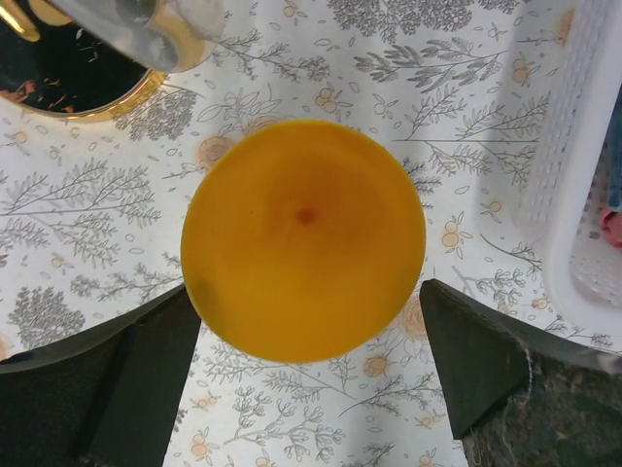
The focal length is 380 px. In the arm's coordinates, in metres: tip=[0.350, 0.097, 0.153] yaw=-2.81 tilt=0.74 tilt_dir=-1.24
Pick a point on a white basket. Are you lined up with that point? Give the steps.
White basket: pixel (581, 267)
Where the gripper would land if it went straight down: (312, 285)
Error right in the image ≈ 0.212 m
Error up in the image ≈ -0.025 m (as if seen from straight overhead; perspective puts the point's pixel above the landing spot)
Image right, in the arm's axes = (cos(yaw), sin(yaw)) = (cos(-2.81), sin(-2.81)) = (-0.946, -0.326)
Image up, in the arm's axes = (-sin(yaw), cos(yaw)) = (0.326, -0.946)
Move = error right · image right + error up · image up = 0.212 · (-0.946, -0.326) + (-0.025) · (0.326, -0.946) = (-0.209, -0.045) m
Target = tip + move = (0.350, 0.097) + (-0.209, -0.045) = (0.141, 0.052) m
Distance to move = √((-0.209)² + (-0.045)²) = 0.214 m
Lined up (within 0.02 m)? 0.214 ≥ 0.02, so no
